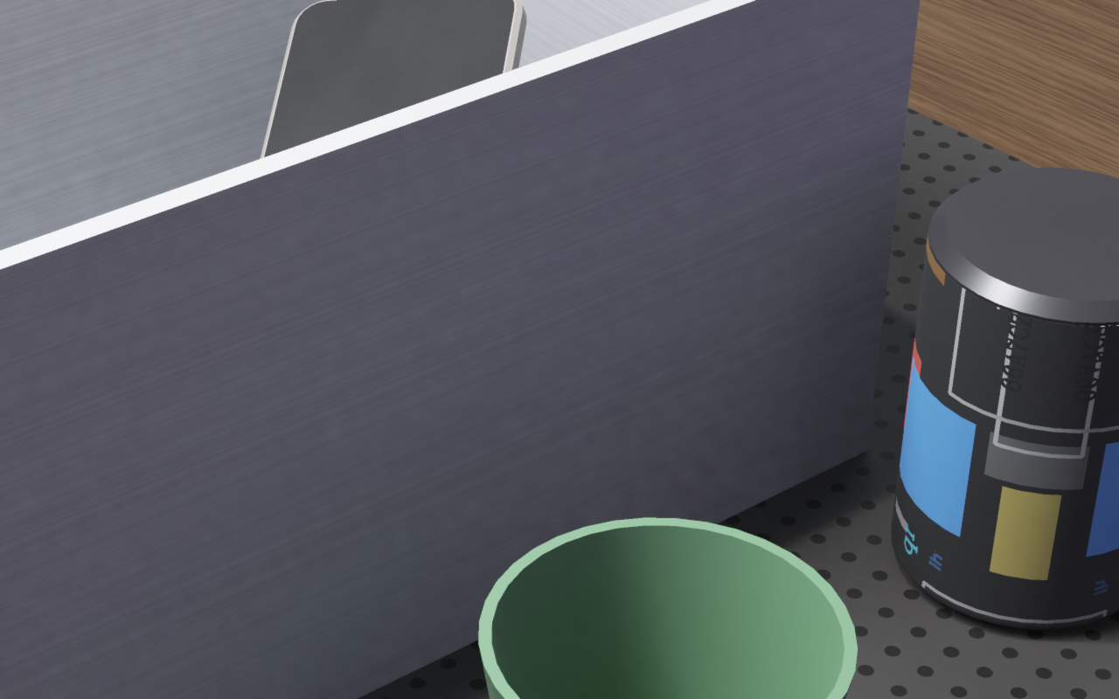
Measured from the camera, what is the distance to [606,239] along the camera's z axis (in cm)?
68.9

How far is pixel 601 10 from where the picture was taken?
0.832 metres

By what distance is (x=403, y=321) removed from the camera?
656mm

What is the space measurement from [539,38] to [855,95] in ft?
0.546

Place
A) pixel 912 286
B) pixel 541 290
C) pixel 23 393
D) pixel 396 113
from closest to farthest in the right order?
pixel 23 393
pixel 396 113
pixel 541 290
pixel 912 286

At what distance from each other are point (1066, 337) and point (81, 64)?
30.8 cm

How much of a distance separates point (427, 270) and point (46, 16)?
0.194 m

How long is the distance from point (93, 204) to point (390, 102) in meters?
0.109

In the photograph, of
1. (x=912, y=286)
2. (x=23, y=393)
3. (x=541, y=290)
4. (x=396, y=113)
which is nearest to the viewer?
(x=23, y=393)

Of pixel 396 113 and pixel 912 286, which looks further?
pixel 912 286

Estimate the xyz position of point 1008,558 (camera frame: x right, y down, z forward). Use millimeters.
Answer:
(121, 57, 726)

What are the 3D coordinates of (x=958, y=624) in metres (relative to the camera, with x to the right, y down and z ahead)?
(0.111, 0.076, 0.745)

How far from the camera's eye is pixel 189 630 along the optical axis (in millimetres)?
660

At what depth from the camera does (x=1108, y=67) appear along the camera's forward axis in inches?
89.68

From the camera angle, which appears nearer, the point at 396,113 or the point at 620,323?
the point at 396,113

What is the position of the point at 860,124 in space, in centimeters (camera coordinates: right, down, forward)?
(8.2, -6.1, 73.3)

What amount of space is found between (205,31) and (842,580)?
25.8 centimetres

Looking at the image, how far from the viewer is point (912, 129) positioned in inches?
38.20

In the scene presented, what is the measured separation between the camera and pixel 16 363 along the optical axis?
23.04 inches

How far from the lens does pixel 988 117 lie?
2.202 metres

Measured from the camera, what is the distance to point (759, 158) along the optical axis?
0.712m

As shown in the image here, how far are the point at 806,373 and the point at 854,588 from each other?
64 millimetres
